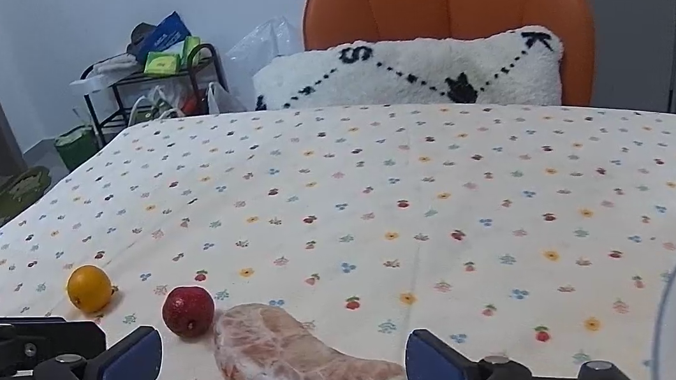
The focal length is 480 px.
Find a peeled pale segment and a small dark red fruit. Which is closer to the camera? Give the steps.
Peeled pale segment: pixel (270, 359), depth ~ 17.7 cm
Small dark red fruit: pixel (189, 310), depth ~ 21.4 cm
Compare the depths: 17.7 < 21.4
Closer: peeled pale segment
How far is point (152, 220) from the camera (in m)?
0.32
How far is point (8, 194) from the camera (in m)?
2.31
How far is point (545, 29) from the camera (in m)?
0.61
